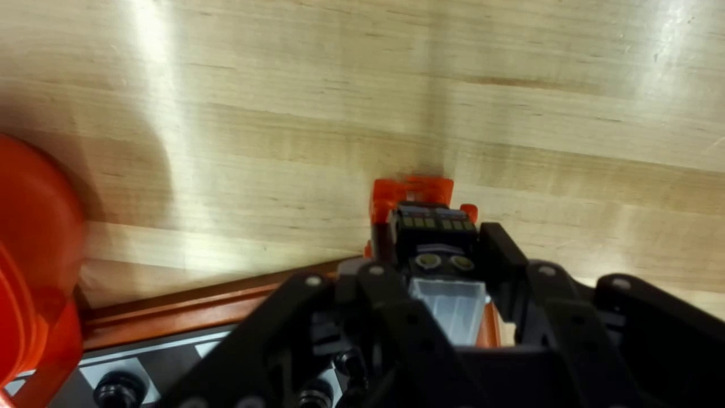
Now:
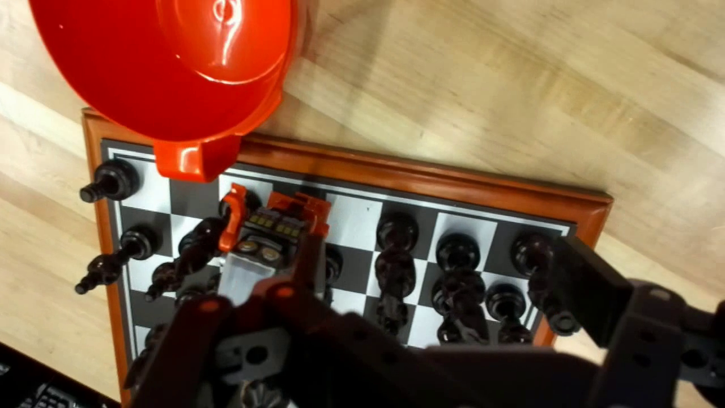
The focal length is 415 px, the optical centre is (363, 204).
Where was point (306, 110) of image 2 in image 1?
[138, 269]
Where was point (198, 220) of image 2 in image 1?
out of view
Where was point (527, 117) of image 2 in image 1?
[361, 192]
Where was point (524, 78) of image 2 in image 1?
[336, 158]
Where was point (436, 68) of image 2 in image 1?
[241, 182]
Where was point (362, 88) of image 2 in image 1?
[180, 228]
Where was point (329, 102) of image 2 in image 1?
[155, 253]
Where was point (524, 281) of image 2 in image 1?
hidden
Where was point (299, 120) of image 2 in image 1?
[136, 280]
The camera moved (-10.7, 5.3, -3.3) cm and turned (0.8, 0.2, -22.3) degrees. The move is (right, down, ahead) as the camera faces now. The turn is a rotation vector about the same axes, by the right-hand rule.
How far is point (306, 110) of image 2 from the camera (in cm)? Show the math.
In image 1: (138, 269)
Lens distortion: small
Without the rotation = (138, 269) rotated by (-0.8, -0.2, 22.3) degrees = (127, 184)
Disparity in x = 127 - 306 = -179 px
Pixels from centre = 127 - 363 = -236 px
Depth = (focal length * move right - pixels from centre * move ahead) / disparity = (415 * (-10.7) - (-236) * (-3.3)) / (-179) = (-4440.5 - 778.8) / (-179) = -5219.3 / (-179) = 29.2 cm
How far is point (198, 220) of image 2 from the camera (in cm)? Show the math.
In image 1: out of view, so can't triangulate
Depth by eye ~ 31.7 cm
